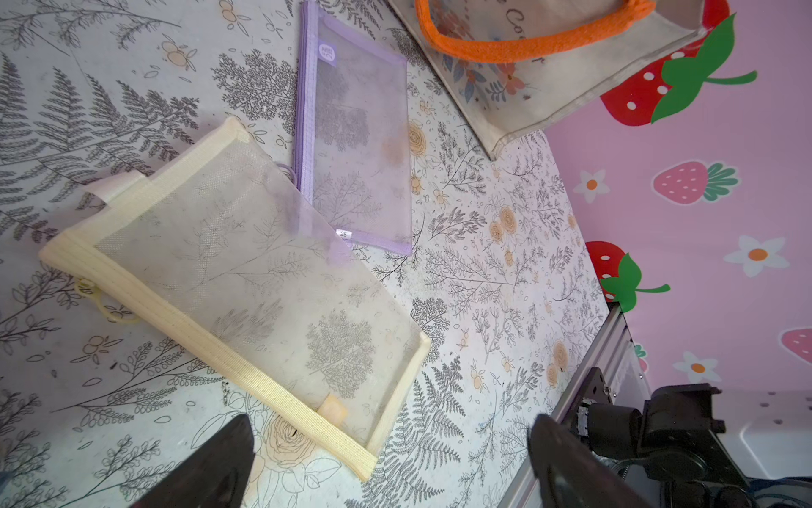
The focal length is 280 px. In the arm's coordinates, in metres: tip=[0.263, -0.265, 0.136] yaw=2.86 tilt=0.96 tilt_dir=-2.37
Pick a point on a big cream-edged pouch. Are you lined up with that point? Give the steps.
Big cream-edged pouch: pixel (209, 247)
Spot straight below the gripper: (296, 396)
Gap right in the image ≈ -0.062 m
Gap up in the image ≈ 0.085 m
Image right, in the arm's axes = (cos(yaw), sin(yaw)) = (cos(2.86), sin(2.86)) = (-0.961, 0.278)
Image up, in the arm's axes = (-sin(yaw), cos(yaw)) = (-0.278, -0.961)
Move = gap right × image right + gap up × image up = -0.062 × (-0.961, 0.278) + 0.085 × (-0.278, -0.961) = (0.036, -0.099) m
New position = tip + move = (0.263, -0.265) + (0.036, -0.099) = (0.299, -0.364) m
Length of the move = √(0.036² + (-0.099)²) = 0.105 m
Lined up (within 0.02 m)? 0.105 ≥ 0.02, so no
